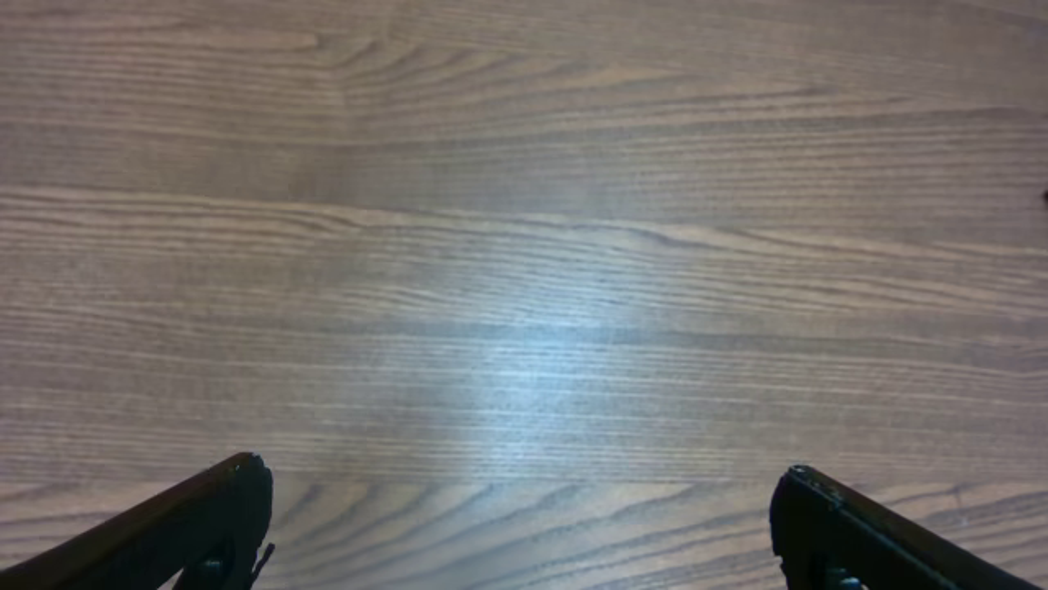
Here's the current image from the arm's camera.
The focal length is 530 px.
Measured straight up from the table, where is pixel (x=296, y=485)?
Approx. 0.000 metres
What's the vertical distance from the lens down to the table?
Approx. 0.311 metres
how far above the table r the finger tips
Approx. 0.211 metres
